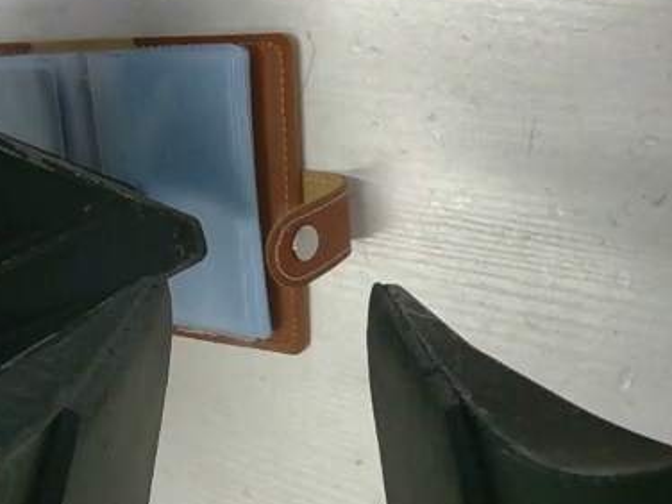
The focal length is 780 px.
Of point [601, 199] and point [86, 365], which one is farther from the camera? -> Point [601, 199]
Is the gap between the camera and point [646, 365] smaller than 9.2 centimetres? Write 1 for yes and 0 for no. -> 0
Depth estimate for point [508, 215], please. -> 22.2 centimetres
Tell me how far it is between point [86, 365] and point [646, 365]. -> 17.0 centimetres
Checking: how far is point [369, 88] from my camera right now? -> 22.7 centimetres
